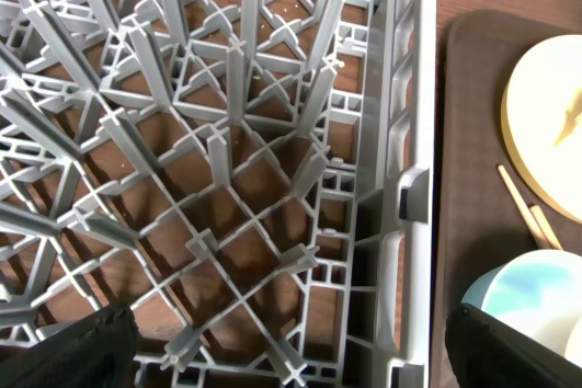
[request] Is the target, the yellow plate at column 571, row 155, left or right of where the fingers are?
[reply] Hmm, right.
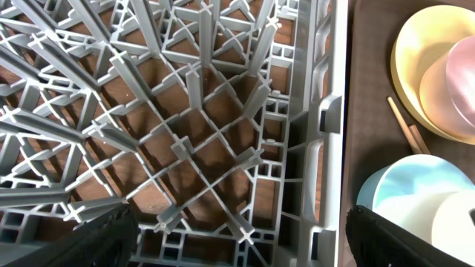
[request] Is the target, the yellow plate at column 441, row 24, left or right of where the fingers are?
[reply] Hmm, right.
